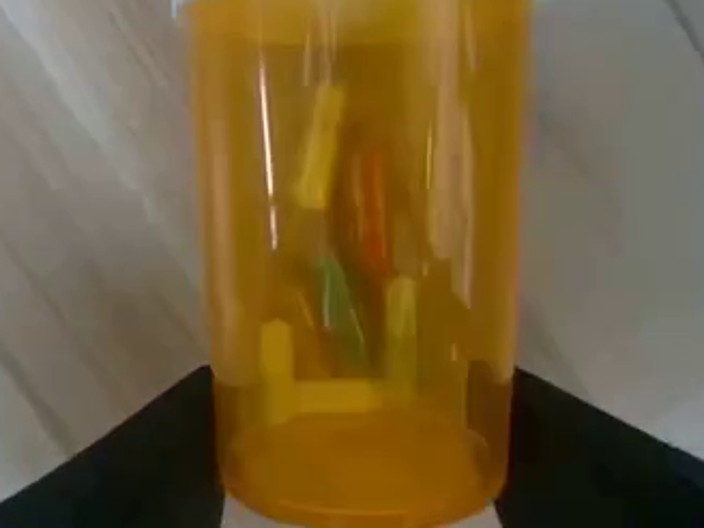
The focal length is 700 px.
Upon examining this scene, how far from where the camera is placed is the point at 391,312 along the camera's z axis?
8.4 cm

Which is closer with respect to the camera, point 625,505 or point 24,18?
point 625,505

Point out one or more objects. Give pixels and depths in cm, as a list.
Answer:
- medicine bottle (357, 222): 8.3 cm

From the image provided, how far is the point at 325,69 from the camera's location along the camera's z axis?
8.1cm

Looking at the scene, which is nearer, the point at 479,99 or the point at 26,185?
the point at 479,99

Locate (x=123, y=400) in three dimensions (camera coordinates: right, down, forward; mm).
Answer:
(-38, 23, 113)

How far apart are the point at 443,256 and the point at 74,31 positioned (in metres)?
0.07

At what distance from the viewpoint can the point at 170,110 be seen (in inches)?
4.34

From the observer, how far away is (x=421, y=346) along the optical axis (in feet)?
0.28

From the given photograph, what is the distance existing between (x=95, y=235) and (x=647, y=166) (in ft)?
0.29

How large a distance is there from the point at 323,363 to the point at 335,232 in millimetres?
16

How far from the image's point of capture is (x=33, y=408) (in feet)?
0.37

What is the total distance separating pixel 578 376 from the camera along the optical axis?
118mm

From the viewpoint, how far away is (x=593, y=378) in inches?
4.66

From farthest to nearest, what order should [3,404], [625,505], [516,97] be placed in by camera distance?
[3,404] → [516,97] → [625,505]

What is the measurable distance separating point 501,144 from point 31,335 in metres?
0.08

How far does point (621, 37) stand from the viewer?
0.377 feet

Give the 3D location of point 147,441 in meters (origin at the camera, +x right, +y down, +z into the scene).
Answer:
(-0.023, 0.020, 0.075)
